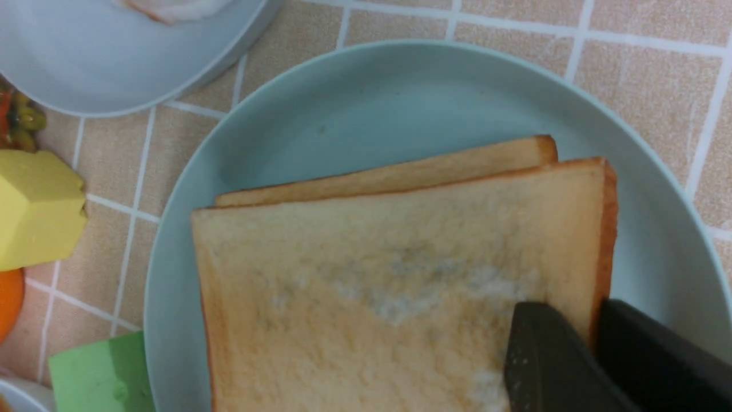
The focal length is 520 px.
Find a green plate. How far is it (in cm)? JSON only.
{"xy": [401, 85], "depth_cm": 17.0}
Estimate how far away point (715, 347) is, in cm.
12.9
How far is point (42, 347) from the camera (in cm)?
25.9
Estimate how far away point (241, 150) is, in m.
0.193
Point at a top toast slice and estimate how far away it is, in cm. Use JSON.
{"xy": [401, 275], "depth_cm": 12.2}
